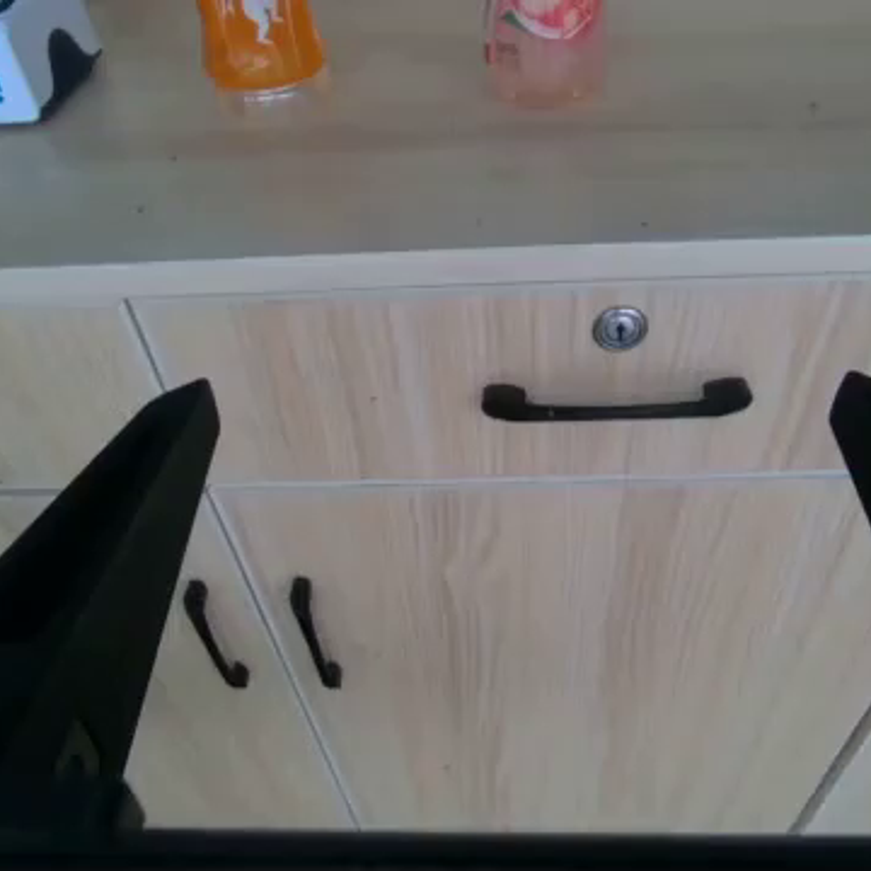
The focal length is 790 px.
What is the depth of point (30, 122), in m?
0.420
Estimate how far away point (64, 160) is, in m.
0.388
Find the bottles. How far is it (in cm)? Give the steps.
Location: (264, 39)
Opposite edges: (204, 47), (322, 47)
Size in pixels = 322 - 204 = 118 px
Actual size ≈ 6.0 cm
Distance from the camera = focal length × actual size / size in pixels = 790 × 6.0 / 118 = 40.2 cm
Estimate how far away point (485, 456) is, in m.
0.388
